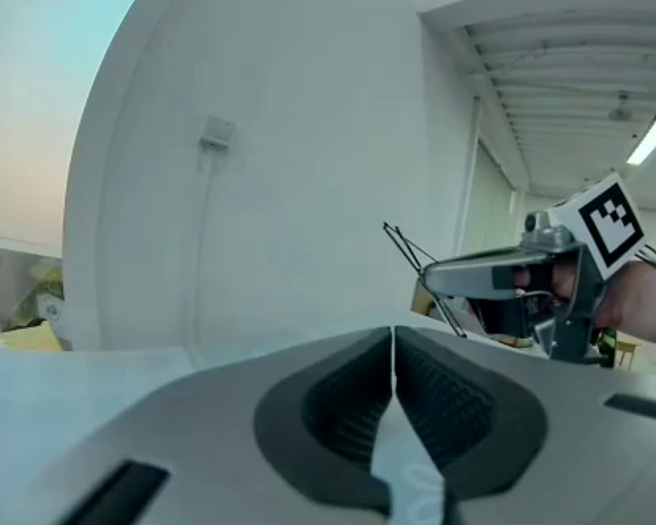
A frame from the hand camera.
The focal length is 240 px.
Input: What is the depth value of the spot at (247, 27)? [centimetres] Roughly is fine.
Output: 52 centimetres
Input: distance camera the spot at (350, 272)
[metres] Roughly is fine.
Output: 1.14 metres
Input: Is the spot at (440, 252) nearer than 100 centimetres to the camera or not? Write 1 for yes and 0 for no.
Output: 0
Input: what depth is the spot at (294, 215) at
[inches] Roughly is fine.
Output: 34 inches
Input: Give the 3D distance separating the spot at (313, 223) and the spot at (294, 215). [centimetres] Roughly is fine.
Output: 9 centimetres
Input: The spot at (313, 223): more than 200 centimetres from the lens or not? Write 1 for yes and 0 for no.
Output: 0
